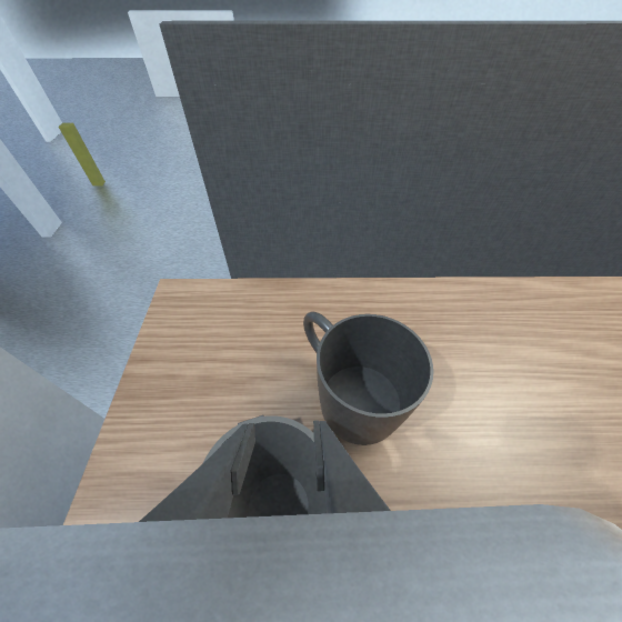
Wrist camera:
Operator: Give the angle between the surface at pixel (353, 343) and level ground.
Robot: 86 degrees
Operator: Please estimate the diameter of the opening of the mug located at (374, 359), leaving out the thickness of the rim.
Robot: 0.08 meters
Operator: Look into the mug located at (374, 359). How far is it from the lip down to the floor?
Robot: 0.08 meters
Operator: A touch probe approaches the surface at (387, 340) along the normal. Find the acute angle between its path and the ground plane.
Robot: 3 degrees
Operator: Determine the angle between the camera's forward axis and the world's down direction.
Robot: 38 degrees
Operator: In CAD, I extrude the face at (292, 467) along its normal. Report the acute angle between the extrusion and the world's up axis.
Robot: 78 degrees
